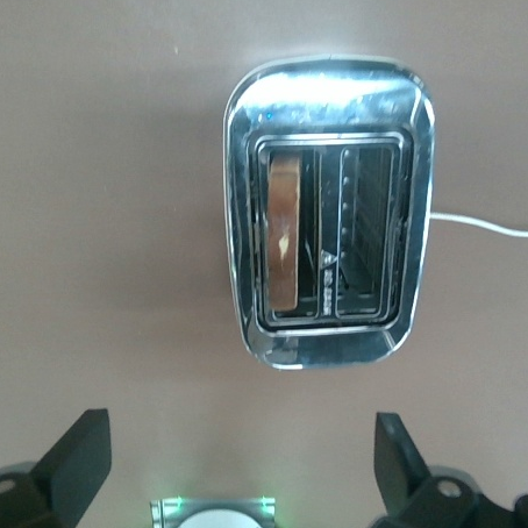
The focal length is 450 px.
tool tip to the chrome-topped toaster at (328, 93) along axis (m) ... 0.157
distance from fingertips to the bread (m) ... 0.193
in-hand camera vertical offset from the gripper's centerline to the chrome-topped toaster (m) ... 0.154 up
left/right shift for the chrome-topped toaster (m) ... 0.047 to the right
